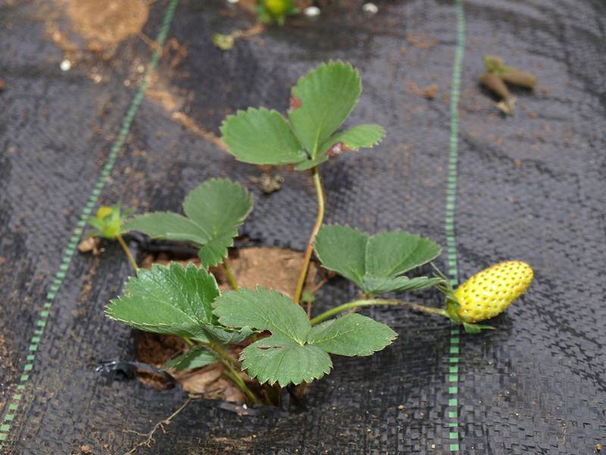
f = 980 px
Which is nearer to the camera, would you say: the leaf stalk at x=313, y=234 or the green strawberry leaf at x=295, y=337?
green strawberry leaf
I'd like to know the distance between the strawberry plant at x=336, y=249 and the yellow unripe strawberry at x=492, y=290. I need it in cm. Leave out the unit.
7.2
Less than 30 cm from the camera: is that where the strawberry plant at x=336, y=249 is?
No
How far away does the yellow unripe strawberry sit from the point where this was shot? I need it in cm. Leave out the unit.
43.1
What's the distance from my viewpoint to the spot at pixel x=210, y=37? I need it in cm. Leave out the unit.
62.1
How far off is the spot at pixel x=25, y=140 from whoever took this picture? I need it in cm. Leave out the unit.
55.5
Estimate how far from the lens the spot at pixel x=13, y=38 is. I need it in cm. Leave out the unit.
62.3
